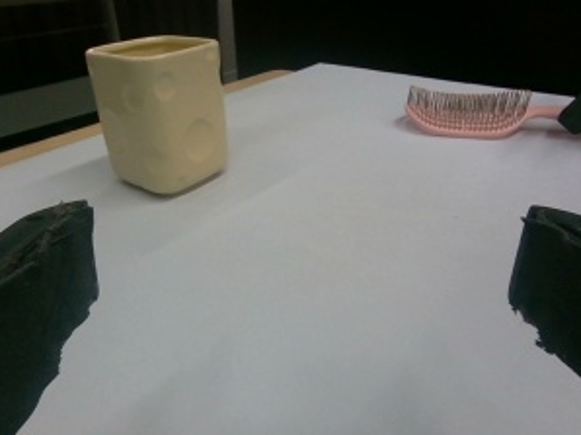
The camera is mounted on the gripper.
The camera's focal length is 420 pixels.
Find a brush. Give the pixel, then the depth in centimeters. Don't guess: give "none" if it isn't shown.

<474, 114>, 42.9 cm

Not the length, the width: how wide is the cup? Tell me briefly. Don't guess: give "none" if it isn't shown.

From the image, the width of the cup is estimated at 9.9 cm.

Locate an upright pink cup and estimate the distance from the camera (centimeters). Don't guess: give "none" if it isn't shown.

none

